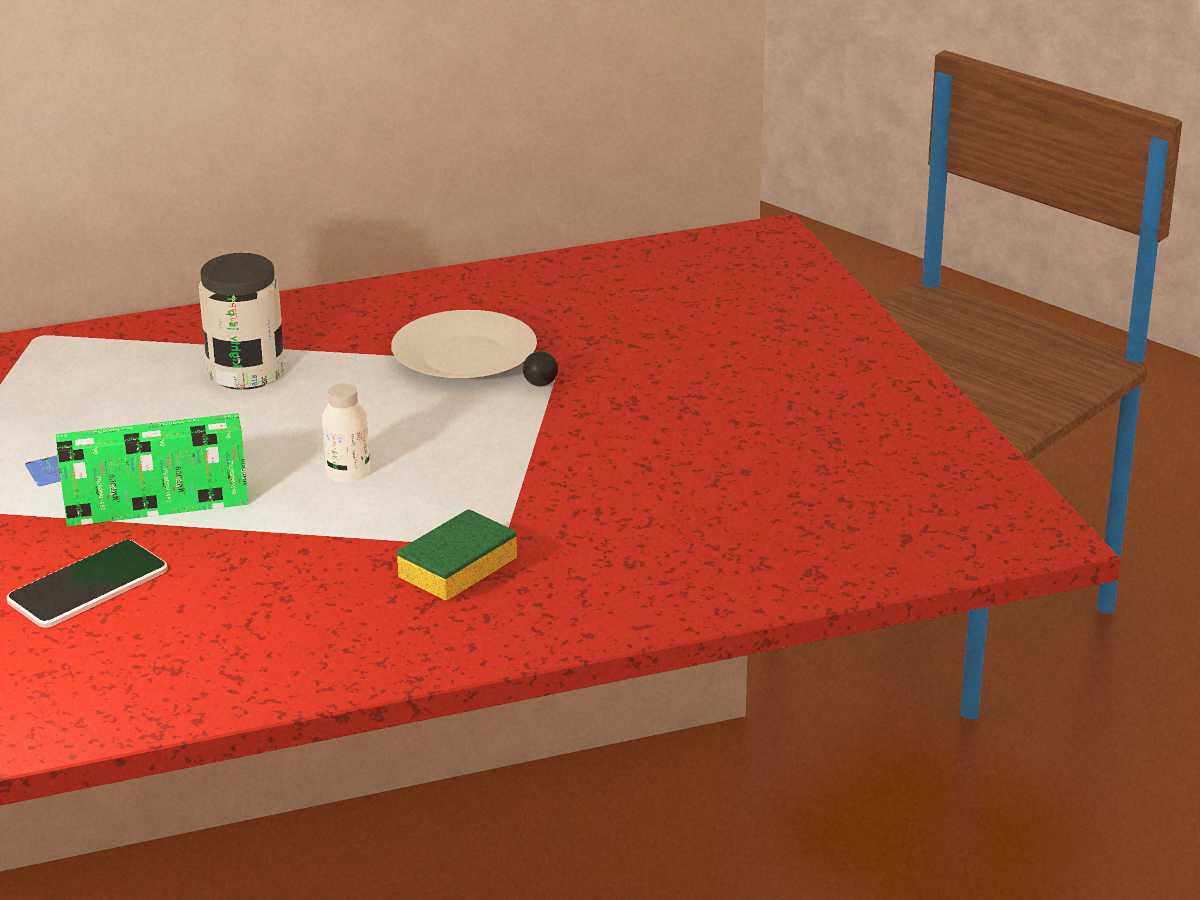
**What's the distance to the bottle at (345,435) from the camera position, in meters?**
2.56

**What's the distance from my viewpoint to the ball at (540,368), in meters?**
2.74

**Give me the range from the camera to the spot at pixel (326,286). Use meters.**
2.98

**how far is it the jar at (241,321) to the ball at (540,368)
Use meters.**
0.33

**does the camera sit more than 2 m from the jar at (241,321)
(yes/no)**
Yes

**The bottle at (345,435) is how far from the spot at pixel (8,555), in meters?**
0.36

**Could you tell me how far apart the plate at (463,343) and the spot at pixel (85,568) really are, in meters?**
0.59

